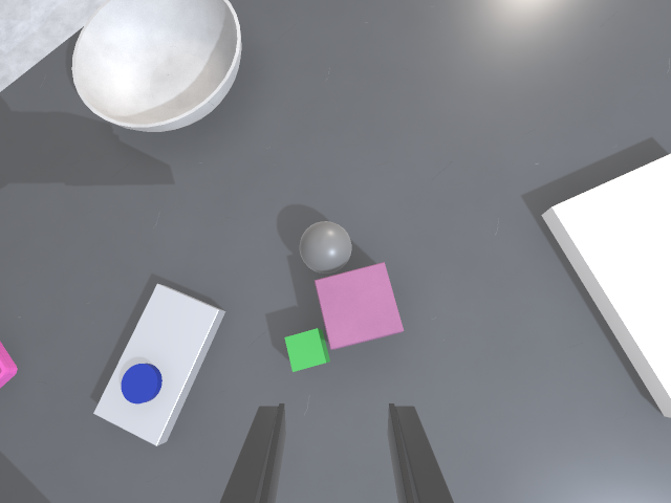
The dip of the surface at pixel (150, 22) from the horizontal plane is 51 deg.
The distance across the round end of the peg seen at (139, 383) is 29 millimetres.
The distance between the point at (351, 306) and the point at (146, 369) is 166 millimetres.
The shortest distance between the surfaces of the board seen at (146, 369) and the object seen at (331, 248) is 78 millimetres.
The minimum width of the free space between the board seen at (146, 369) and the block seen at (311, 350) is 61 millimetres.
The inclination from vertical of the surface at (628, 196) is 90 deg.
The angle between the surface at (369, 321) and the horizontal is 0 deg.
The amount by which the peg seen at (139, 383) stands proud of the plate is 7 millimetres.
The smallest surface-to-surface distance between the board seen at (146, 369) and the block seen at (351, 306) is 82 millimetres.
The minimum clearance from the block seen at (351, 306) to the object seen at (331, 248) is 5 millimetres.
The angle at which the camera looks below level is 75 deg.
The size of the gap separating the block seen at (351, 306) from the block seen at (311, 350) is 6 millimetres.
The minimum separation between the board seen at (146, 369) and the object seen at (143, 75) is 129 millimetres.
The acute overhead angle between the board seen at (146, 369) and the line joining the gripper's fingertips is 68 deg.
